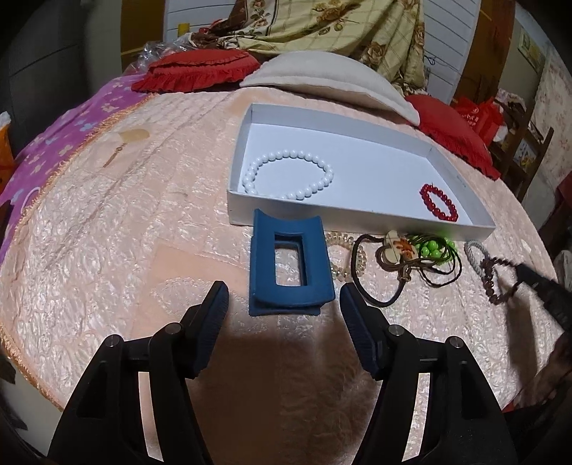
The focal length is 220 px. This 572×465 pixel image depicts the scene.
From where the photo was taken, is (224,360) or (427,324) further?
(427,324)

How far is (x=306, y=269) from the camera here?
0.134 meters

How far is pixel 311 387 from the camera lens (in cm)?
10.5

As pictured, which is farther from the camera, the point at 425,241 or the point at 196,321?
the point at 425,241

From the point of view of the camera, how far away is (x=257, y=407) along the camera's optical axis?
3.70 inches

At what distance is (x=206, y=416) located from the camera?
85mm

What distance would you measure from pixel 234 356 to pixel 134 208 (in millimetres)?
152

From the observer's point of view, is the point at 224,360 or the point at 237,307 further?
the point at 237,307

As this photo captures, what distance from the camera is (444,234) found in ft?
0.628

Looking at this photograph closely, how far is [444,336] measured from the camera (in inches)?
5.15

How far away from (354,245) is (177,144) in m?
0.227

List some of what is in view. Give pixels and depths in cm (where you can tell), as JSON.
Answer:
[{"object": "white pearl bracelet", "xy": [293, 155]}, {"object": "red bead bracelet", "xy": [425, 195]}, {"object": "clear coil tie", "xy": [338, 238]}, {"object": "pendant", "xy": [397, 249], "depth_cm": 17.4}, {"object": "blue hair clip", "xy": [291, 265], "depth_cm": 15.9}, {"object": "white box", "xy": [358, 215], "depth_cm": 16.7}]

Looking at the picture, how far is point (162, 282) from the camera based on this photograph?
0.439ft

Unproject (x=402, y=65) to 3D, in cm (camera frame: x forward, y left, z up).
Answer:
(73.9, -60.2, 84.6)

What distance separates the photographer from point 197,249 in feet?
0.511

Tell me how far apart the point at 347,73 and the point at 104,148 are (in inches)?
20.17

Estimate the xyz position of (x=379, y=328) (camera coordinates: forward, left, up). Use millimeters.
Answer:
(77, -39, -38)

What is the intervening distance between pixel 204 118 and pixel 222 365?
29.8 cm
